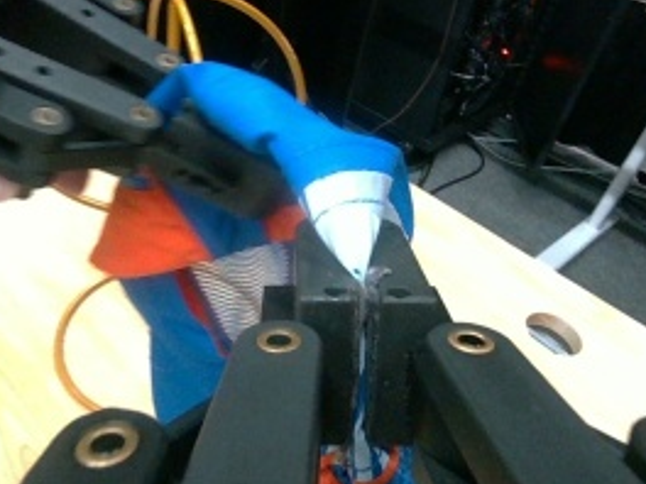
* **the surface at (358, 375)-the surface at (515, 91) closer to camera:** surface at (358, 375)
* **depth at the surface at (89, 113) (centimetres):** 12
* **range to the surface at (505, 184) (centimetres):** 191
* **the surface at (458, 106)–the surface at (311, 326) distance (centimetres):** 199
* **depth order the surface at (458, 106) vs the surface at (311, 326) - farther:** surface at (458, 106)
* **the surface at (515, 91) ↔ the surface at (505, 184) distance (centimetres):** 42
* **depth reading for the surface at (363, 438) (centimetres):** 9
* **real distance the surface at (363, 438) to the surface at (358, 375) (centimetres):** 1
